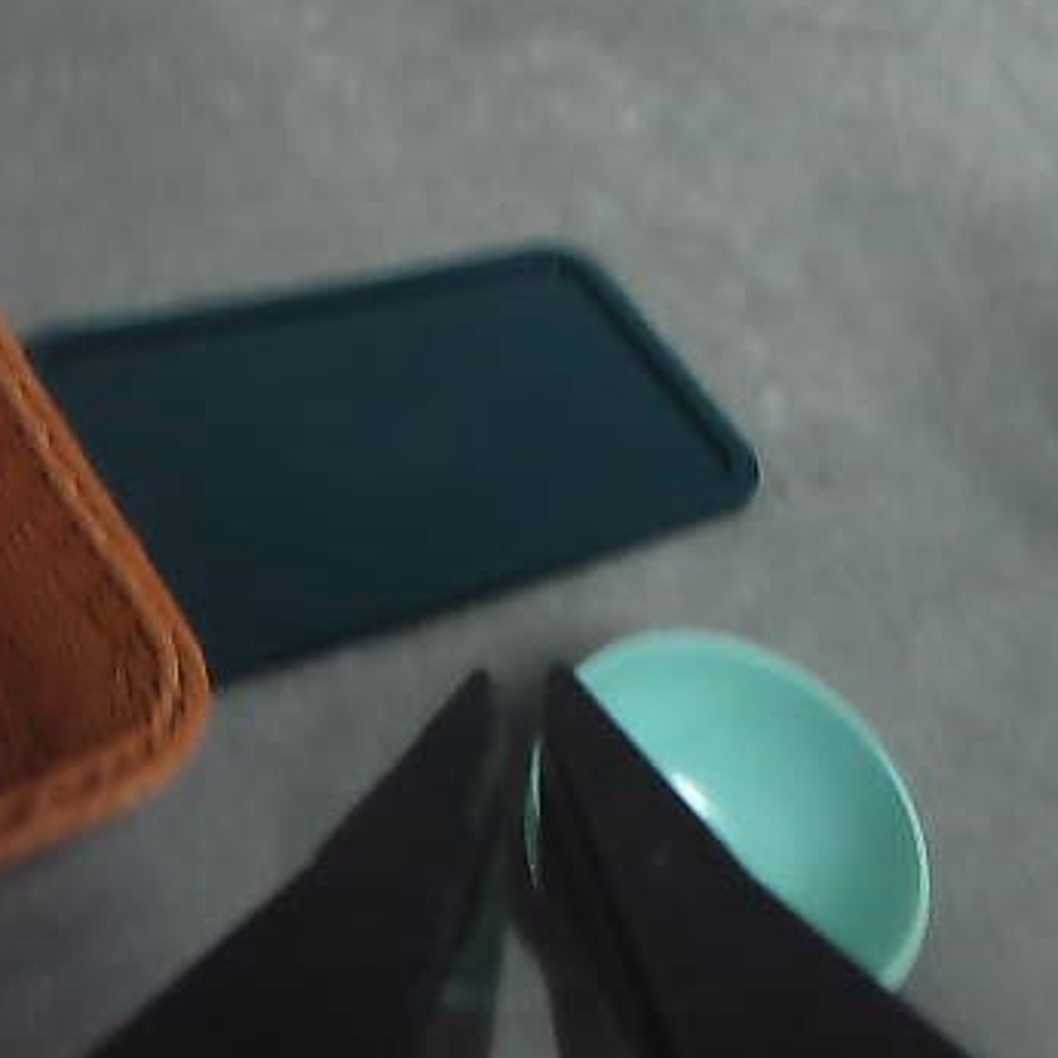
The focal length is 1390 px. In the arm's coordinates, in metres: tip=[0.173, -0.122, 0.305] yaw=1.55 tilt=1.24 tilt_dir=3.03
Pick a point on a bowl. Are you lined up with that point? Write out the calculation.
Bowl: at (762, 792)
Spot straight below the gripper: below the picture
Offset right in the picture ≈ 0.144 m
Offset up in the picture ≈ 0.180 m
Picture right, in the arm's axes = (cos(yaw), sin(yaw)) = (cos(1.55), sin(1.55)) = (0.021, 1.000)
Picture up, in the arm's axes = (-sin(yaw), cos(yaw)) = (-1.000, 0.021)
Move = offset right × picture right + offset up × picture up = 0.144 × (0.021, 1.000) + 0.180 × (-1.000, 0.021) = (-0.177, 0.148) m
Goal = tip + move = (0.173, -0.122) + (-0.177, 0.148) = (-0.004, 0.026) m
Distance to move = √((-0.177)² + 0.148²) = 0.231 m
Lined up (within 0.02 m)? 0.231 ≥ 0.02, so no
